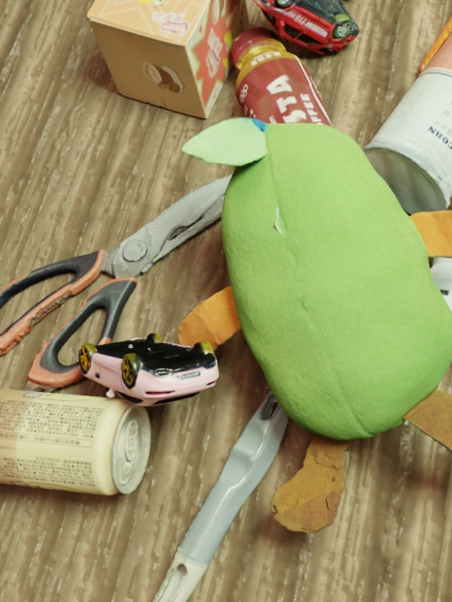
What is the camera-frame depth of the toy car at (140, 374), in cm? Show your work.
Edges: (83, 375), (216, 354)
Physical size across the line of sight: about 8.3 cm
Apparent size = sqrt((216 - 83)^2 + (375 - 354)^2) = 135 px
Focal length: about 890 px
Depth = focal length * physical size / apparent size = 890 * 8.3 / 135 = 54.7 cm
